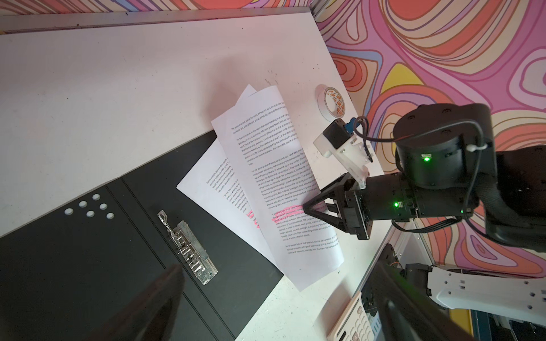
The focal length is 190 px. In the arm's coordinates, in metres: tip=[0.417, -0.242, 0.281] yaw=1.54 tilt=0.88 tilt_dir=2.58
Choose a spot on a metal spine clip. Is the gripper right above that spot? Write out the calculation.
Metal spine clip: at (192, 251)
Where the gripper would land: (186, 240)
Error right in the picture: about 0.012 m
Error up in the picture: about -0.018 m
Picture right, in the arm's axes = (cos(yaw), sin(yaw)) = (cos(1.54), sin(1.54)) = (0.031, 1.000)
Picture up, in the arm's axes = (-sin(yaw), cos(yaw)) = (-1.000, 0.031)
Move = error right * picture right + error up * picture up = 0.012 * (0.031, 1.000) + (-0.018) * (-1.000, 0.031) = (0.018, 0.011) m
Goal = tip + move = (0.417, -0.242) + (0.018, 0.011) = (0.435, -0.231) m
Distance to move = sqrt(0.018^2 + 0.011^2) = 0.021 m
Lined up (within 0.02 m)? 0.021 >= 0.02, so no
